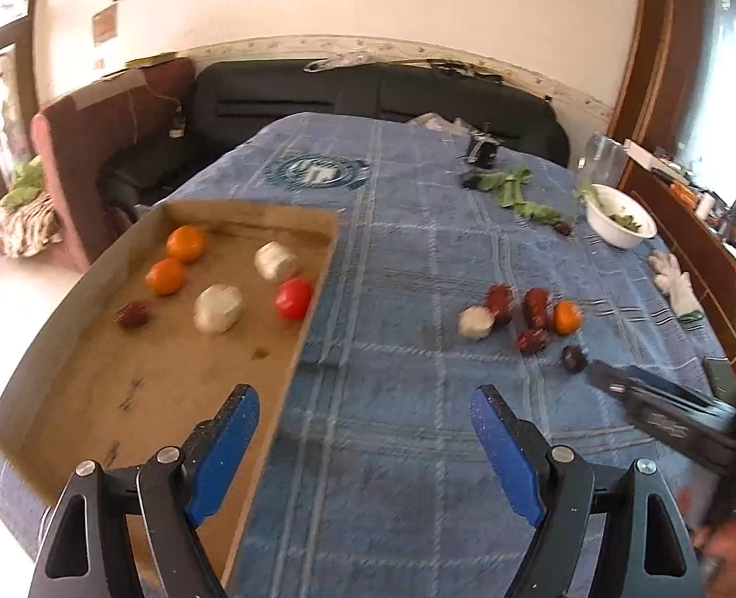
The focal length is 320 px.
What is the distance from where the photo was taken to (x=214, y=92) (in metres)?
1.225

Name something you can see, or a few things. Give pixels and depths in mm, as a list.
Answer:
- tomato (293,299): 224 mm
- cardboard tray (107,399): 160 mm

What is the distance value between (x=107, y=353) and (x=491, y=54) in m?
1.728

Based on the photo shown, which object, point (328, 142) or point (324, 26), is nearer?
point (328, 142)

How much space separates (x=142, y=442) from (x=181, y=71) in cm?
190.5

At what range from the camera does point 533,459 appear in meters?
0.066

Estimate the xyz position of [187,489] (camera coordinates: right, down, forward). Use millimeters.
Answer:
(-47, 50, 63)

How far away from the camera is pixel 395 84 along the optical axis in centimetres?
115.0

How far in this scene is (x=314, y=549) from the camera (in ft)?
0.435

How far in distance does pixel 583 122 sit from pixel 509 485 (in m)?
1.834

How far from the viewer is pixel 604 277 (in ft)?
1.128

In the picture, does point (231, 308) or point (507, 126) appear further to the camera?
point (507, 126)

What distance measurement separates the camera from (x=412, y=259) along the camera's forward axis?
1.045 ft

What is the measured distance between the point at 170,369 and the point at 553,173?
0.753 metres

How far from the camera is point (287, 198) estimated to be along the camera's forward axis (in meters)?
0.372

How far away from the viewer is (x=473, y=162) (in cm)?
52.9

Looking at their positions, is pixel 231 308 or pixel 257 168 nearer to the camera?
pixel 231 308

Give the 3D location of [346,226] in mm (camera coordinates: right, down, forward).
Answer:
(-24, -80, 347)
